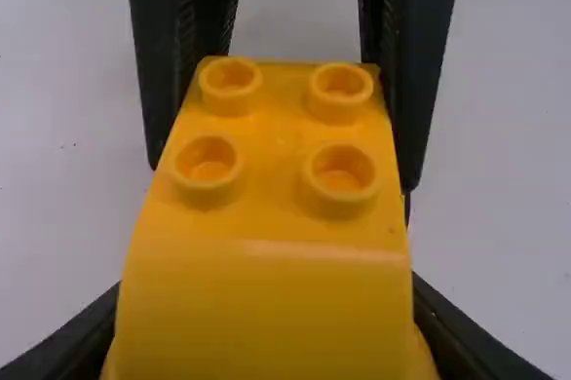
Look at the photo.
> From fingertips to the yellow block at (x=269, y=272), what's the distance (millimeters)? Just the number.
50
